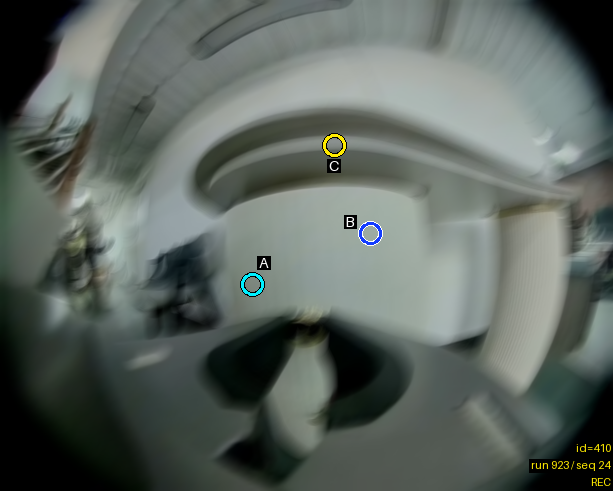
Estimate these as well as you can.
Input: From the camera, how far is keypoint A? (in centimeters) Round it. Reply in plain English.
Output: Keypoint A appears at a camera distance of 13 centimeters.
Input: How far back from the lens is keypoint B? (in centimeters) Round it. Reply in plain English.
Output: The camera depth at keypoint B is 12 centimeters.
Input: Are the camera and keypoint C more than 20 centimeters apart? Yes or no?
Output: no
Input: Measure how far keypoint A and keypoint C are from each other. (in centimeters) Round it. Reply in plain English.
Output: Measured in 3D, the distance from keypoint A to keypoint C is 15 centimeters.
